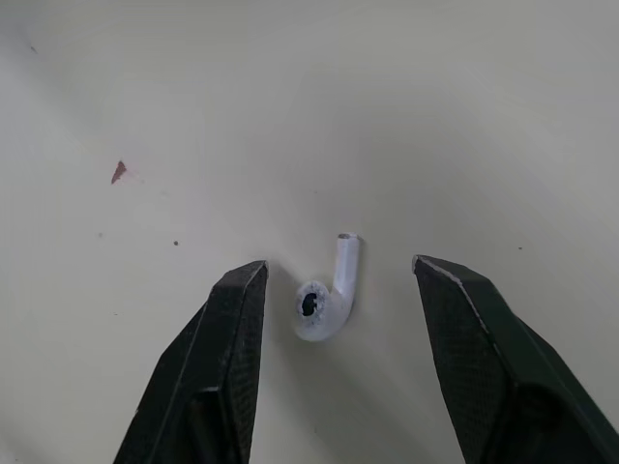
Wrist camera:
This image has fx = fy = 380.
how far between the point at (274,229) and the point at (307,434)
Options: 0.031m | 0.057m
0.057m
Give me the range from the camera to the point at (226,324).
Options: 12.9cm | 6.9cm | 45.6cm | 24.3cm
6.9cm
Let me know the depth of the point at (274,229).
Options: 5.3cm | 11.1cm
11.1cm
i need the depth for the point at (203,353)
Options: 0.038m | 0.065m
0.065m
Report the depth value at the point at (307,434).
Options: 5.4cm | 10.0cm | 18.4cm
10.0cm
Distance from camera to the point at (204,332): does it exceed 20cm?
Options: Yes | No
No
